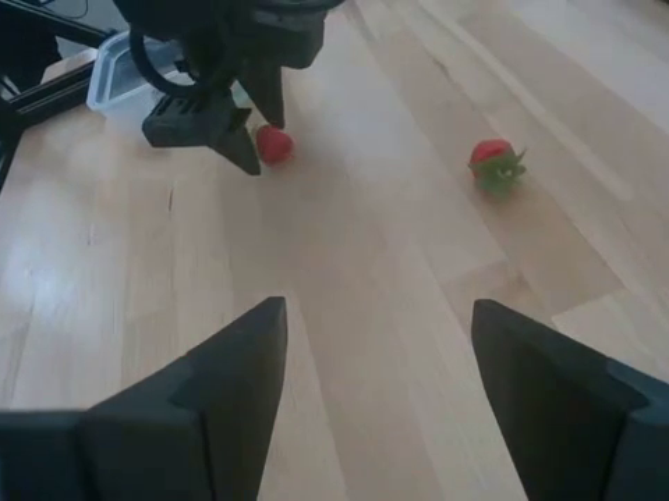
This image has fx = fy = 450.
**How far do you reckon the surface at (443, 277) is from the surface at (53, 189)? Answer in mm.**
464mm

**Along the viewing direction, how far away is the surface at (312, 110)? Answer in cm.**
45.9cm

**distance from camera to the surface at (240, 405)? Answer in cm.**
7.2cm

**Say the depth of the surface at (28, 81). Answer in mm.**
675mm

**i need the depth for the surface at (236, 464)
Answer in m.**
0.071m

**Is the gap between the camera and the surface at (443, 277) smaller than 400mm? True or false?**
true

